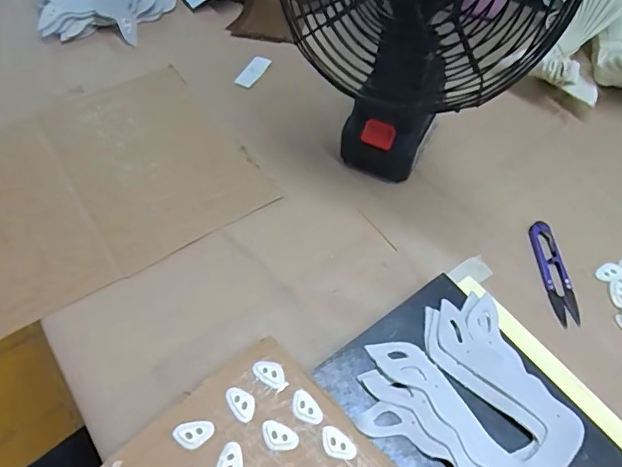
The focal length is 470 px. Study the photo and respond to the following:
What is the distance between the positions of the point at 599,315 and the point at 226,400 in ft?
1.033

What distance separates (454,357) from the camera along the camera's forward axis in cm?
35.2

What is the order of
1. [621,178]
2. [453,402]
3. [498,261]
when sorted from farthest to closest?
1. [621,178]
2. [498,261]
3. [453,402]

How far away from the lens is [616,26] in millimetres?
569

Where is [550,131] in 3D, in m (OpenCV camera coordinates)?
(0.263, -0.112, 0.520)

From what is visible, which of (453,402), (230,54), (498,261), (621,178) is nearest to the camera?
(453,402)

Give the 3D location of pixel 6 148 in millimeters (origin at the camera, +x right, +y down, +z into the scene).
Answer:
(-309, -87, 482)

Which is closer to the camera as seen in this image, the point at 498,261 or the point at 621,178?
the point at 498,261

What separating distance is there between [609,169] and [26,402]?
1.197 m

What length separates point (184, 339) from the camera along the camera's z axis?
0.382 m

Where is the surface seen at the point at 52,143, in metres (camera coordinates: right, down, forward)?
(-0.264, -0.092, 0.485)

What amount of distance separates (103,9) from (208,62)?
152 millimetres

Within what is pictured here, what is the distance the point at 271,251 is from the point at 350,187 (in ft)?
0.371

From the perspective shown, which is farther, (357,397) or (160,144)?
(160,144)

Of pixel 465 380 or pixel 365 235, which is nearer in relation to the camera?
pixel 465 380

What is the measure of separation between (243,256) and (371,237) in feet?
0.396

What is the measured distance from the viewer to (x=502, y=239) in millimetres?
444

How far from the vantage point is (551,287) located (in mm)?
414

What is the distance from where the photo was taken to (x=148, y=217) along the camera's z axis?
44.5 cm

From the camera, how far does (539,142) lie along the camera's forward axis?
509 millimetres

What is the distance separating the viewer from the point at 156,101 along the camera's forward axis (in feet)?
1.765

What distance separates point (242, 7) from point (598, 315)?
54.2 cm

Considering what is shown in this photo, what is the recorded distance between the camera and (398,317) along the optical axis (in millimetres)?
374
